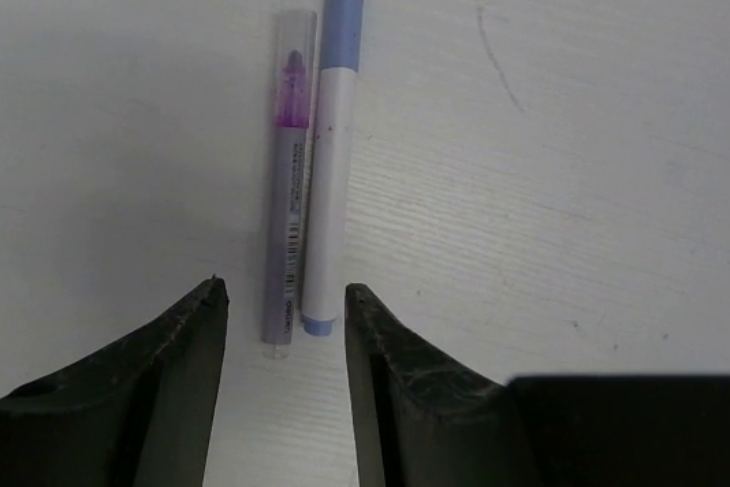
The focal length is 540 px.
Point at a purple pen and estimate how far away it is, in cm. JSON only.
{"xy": [295, 38], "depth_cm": 18.6}
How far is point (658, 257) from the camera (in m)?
0.20
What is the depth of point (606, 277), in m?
0.20
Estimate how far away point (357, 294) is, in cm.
13.2
